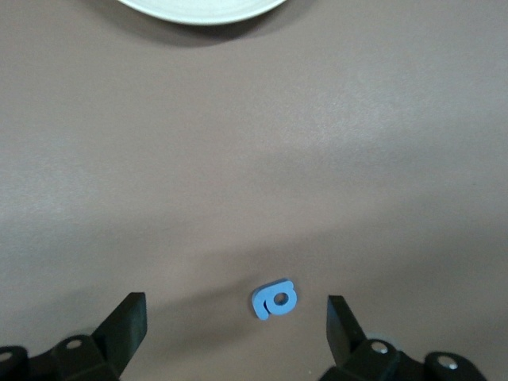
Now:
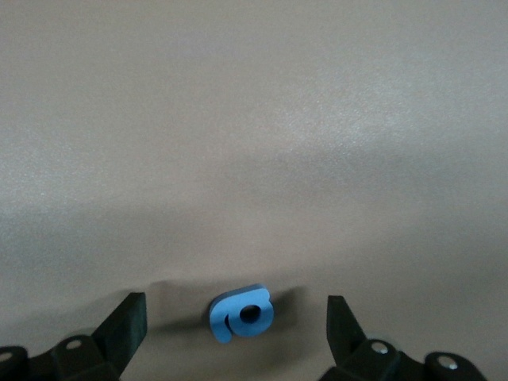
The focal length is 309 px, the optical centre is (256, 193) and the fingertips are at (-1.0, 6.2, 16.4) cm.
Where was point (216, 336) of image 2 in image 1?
[258, 315]
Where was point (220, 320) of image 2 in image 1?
[260, 304]
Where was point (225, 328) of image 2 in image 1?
[264, 309]
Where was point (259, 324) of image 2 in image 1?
[288, 305]
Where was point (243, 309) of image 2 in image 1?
[276, 296]
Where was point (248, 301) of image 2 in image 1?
[278, 290]
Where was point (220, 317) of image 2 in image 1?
[260, 302]
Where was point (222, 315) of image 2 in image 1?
[261, 301]
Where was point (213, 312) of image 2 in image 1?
[255, 299]
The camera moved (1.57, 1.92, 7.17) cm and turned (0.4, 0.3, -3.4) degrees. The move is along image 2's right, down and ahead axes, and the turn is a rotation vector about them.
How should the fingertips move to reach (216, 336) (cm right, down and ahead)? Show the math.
In image 1: (258, 315)
Lens distortion: small
With the camera's turn undone = (258, 315) rotated by (-0.4, -0.3, 3.4) degrees = (249, 317)
Parallax in x = 249 - 216 = 33 px
Pixels from centre = 249 - 256 = -7 px
Depth = (focal length * move right - pixels from centre * move ahead) / parallax = (309 * 1.57 - (-7) * 7.17) / 33 = (485.13 - (-50.19)) / 33 = 535.32 / 33 = 16.2 cm
Right of the camera = (x - centre x) * depth / focal length = (216 - 256) * 16.2 / 309 = -2.1 cm
Down from the camera = (y - centre y) * depth / focal length = (336 - 193) * 16.2 / 309 = 7.5 cm
From the fingertips = (right, down, depth) - fingertips = (-2.1, 7.5, 16.2) - (-1.0, 6.2, 16.4) = (-1.1, 1.3, -0.2) cm
Between the fingers? maybe
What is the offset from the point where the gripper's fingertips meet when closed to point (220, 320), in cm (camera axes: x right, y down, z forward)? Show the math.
In image 1: (260, 304)
Lens distortion: small
With the camera's turn undone = (260, 304) rotated by (-0.4, -0.3, 3.4) degrees = (252, 306)
Parallax in x = 252 - 220 = 32 px
Pixels from centre = 252 - 256 = -4 px
Depth = (focal length * move right - pixels from centre * move ahead) / parallax = (309 * 1.57 - (-4) * 7.17) / 32 = (485.13 - (-28.68)) / 32 = 513.81 / 32 = 16.1 cm
Right of the camera = (x - centre x) * depth / focal length = (220 - 256) * 16.1 / 309 = -1.9 cm
Down from the camera = (y - centre y) * depth / focal length = (320 - 193) * 16.1 / 309 = 6.6 cm
From the fingertips = (right, down, depth) - fingertips = (-1.9, 6.6, 16.1) - (-1.0, 6.2, 16.4) = (-0.9, 0.4, -0.3) cm
Between the fingers? yes
